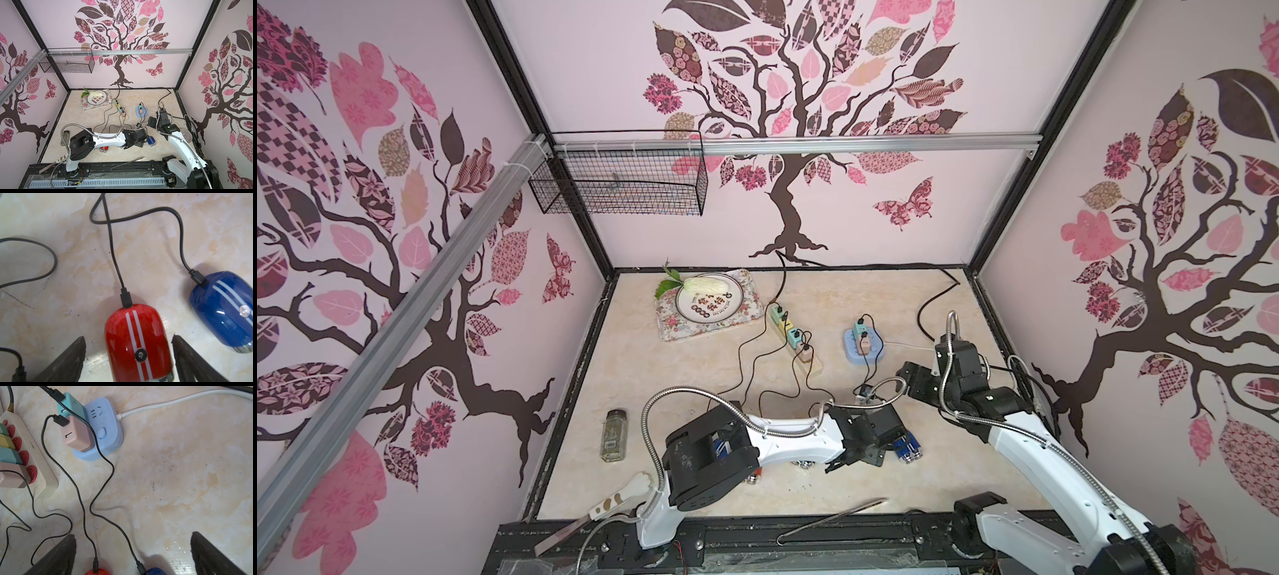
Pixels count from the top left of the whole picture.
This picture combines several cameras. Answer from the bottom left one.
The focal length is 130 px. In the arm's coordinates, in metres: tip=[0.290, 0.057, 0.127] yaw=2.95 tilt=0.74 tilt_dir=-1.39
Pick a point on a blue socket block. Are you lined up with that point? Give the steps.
Blue socket block: pixel (112, 424)
Where the gripper would land if lowered straight down: (157, 518)
Error right in the image ≈ -0.068 m
Error up in the image ≈ 0.148 m
Image right, in the arm's axes = (cos(yaw), sin(yaw)) = (cos(2.95), sin(2.95)) = (-0.982, 0.190)
Image up, in the arm's axes = (-sin(yaw), cos(yaw)) = (-0.190, -0.982)
Move = error right · image right + error up · image up = -0.068 · (-0.982, 0.190) + 0.148 · (-0.190, -0.982) = (0.039, -0.158) m
Target = tip + move = (0.290, 0.057) + (0.039, -0.158) = (0.329, -0.101) m
Length of the move = √(0.039² + (-0.158)²) = 0.163 m
Lined up (within 0.02 m)? 0.163 ≥ 0.02, so no
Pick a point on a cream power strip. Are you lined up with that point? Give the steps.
Cream power strip: pixel (35, 462)
Where the gripper would land if lowered straight down: (157, 518)
Error right in the image ≈ -0.248 m
Error up in the image ≈ 0.097 m
Image right, in the arm's axes = (cos(yaw), sin(yaw)) = (cos(2.95), sin(2.95)) = (-0.982, 0.190)
Image up, in the arm's axes = (-sin(yaw), cos(yaw)) = (-0.190, -0.982)
Move = error right · image right + error up · image up = -0.248 · (-0.982, 0.190) + 0.097 · (-0.190, -0.982) = (0.225, -0.142) m
Target = tip + move = (0.290, 0.057) + (0.225, -0.142) = (0.515, -0.085) m
Length of the move = √(0.225² + (-0.142)²) = 0.266 m
Lined up (within 0.02 m)? 0.266 ≥ 0.02, so no
